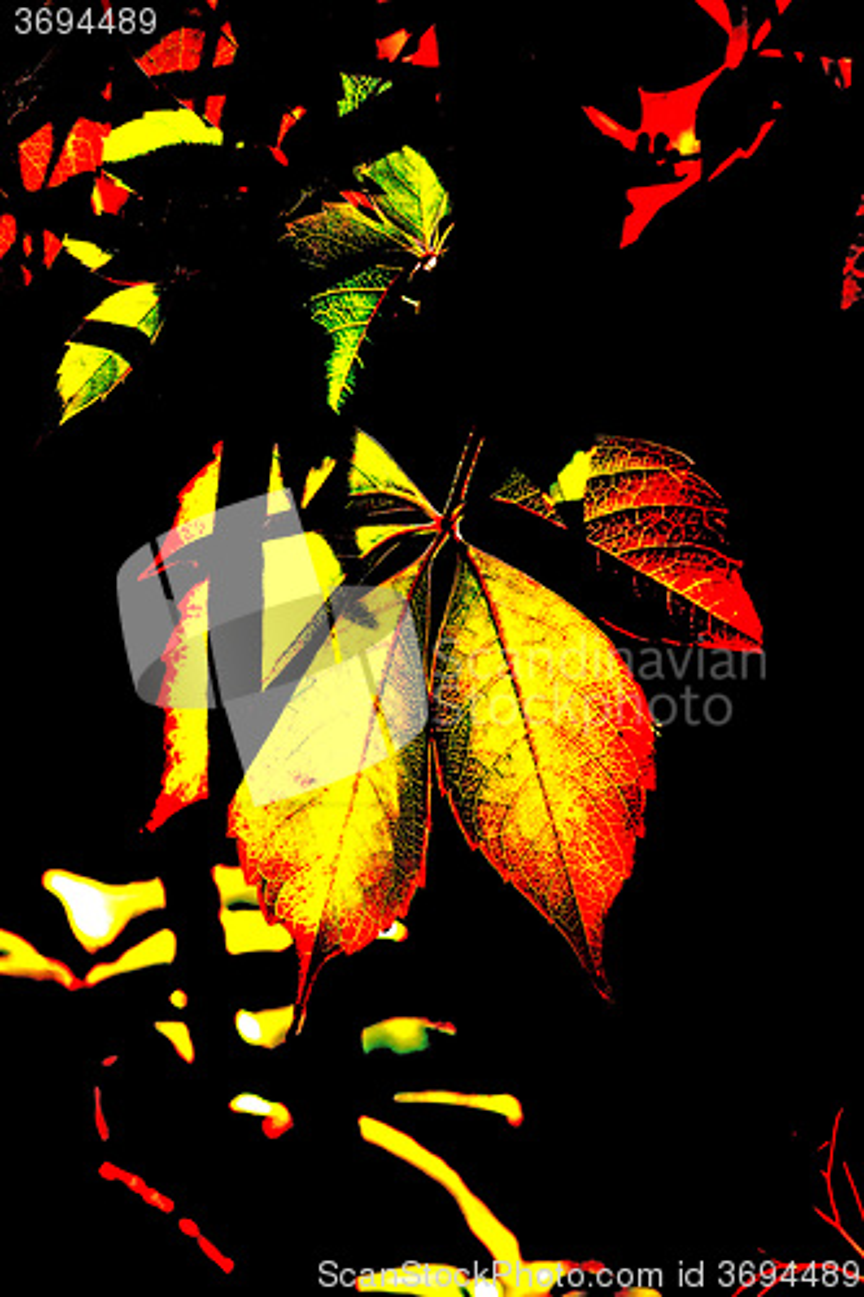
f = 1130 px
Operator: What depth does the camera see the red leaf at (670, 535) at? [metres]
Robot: 0.231 metres.
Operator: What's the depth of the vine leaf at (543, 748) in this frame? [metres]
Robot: 0.227 metres.
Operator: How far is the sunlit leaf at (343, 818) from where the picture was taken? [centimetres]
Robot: 23.0 centimetres.
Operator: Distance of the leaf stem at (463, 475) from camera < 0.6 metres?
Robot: Yes.
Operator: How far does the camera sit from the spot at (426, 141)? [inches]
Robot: 8.9 inches.
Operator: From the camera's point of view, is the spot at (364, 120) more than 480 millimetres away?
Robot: No.
